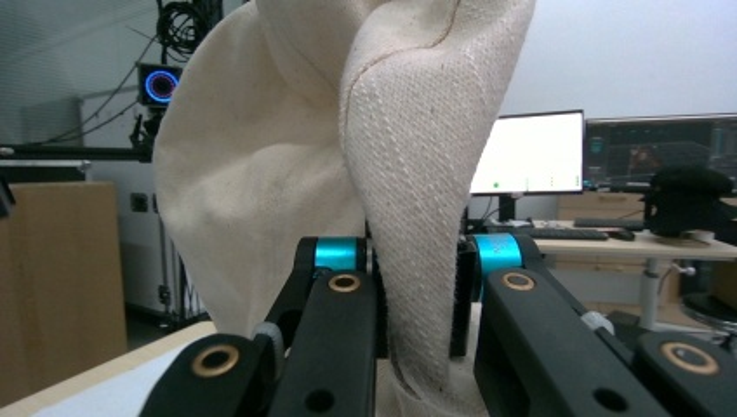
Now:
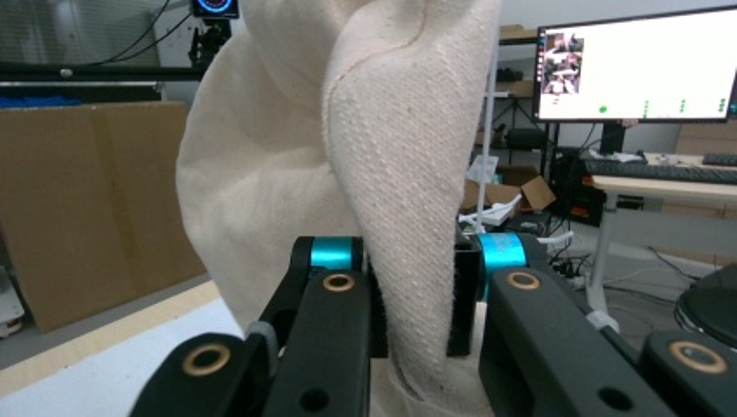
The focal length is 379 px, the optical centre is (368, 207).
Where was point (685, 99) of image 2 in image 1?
[553, 177]
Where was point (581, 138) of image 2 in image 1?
[482, 209]
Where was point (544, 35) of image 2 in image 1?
hidden
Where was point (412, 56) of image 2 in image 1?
moved
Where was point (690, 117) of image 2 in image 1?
[558, 190]
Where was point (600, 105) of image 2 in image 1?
[494, 181]
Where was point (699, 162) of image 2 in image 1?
[571, 225]
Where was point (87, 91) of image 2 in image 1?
[0, 171]
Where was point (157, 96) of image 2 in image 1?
[81, 177]
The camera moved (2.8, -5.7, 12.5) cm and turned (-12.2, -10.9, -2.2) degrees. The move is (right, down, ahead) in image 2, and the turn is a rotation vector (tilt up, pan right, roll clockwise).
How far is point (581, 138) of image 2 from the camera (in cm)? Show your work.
Match in image 1: (482, 209)
Lens distortion: small
Corrected for the turn = (482, 209) rotated by (12.2, 10.9, 2.2) degrees = (572, 130)
Parallax in x = 572 − 581 = -9 px, too small to triangulate
Depth ≈ 278.0 cm
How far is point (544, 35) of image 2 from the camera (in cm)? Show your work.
Match in image 1: hidden, so can't triangulate
Depth ≈ 144.0 cm
